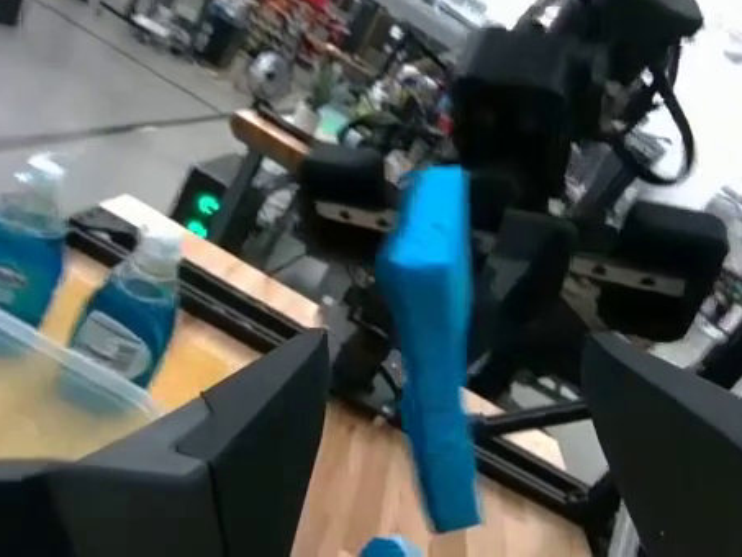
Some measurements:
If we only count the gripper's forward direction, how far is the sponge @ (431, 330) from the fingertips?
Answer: 2.5cm.
